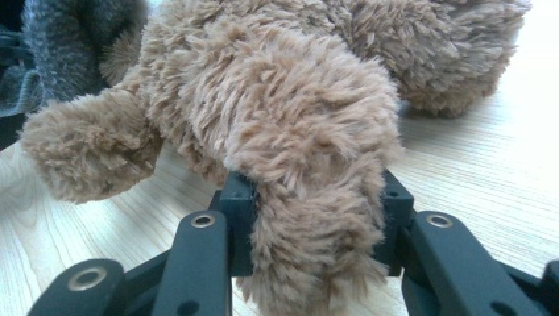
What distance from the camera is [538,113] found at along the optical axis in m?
0.158

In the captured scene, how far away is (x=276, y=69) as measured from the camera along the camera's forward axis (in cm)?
8.6

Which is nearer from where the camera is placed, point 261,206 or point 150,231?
point 261,206

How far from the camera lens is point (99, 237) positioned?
21.3cm

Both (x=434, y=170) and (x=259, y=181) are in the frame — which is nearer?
(x=259, y=181)

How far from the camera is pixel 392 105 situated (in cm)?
8.0

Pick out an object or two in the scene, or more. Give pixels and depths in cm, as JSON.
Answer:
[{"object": "grey garment", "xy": [73, 45], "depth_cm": 21.3}, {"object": "counter", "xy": [475, 178], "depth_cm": 14.2}, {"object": "teddy bear", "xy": [297, 124], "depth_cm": 7.8}]

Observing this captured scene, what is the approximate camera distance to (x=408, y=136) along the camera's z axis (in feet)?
0.590

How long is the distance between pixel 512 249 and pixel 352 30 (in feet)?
0.389

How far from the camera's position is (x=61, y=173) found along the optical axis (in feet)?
0.464

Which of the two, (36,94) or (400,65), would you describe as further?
(36,94)

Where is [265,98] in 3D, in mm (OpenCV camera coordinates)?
(-4, -17, 83)

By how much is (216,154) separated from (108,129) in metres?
0.097

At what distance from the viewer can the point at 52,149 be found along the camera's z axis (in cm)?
13.2

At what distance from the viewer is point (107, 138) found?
152 millimetres

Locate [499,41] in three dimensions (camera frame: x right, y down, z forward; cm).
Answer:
(11.4, -6.0, 14.7)

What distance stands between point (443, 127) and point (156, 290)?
176mm
